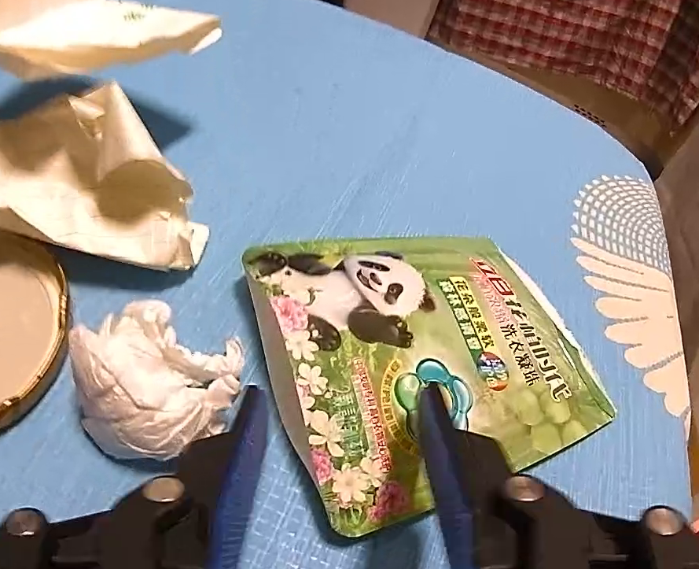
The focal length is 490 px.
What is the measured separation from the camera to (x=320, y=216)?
7.62 inches

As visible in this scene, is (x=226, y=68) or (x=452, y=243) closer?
(x=452, y=243)

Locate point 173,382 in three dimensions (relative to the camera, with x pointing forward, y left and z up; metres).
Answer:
(0.109, 0.042, -0.024)

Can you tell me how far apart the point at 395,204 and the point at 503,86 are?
0.684 ft

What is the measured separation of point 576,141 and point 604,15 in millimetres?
779

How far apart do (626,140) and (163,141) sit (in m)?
1.18

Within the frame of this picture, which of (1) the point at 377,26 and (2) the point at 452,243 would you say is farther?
(1) the point at 377,26

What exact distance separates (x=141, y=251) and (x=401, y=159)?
0.463 ft

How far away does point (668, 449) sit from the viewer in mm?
156

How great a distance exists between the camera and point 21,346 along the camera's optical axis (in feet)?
0.39

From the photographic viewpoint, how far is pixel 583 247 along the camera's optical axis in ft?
0.76

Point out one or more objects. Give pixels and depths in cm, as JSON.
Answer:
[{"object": "tabletop", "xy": [342, 144], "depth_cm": 23.1}, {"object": "panda pouch", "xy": [421, 349], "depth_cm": 14.4}]

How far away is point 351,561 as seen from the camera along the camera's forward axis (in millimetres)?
112

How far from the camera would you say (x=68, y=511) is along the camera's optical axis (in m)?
0.10

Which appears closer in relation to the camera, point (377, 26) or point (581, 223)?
point (581, 223)

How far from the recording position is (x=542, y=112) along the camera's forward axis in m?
0.34

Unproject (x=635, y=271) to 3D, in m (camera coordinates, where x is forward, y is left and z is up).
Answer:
(0.230, -0.156, 0.007)

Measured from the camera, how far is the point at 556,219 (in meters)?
0.24
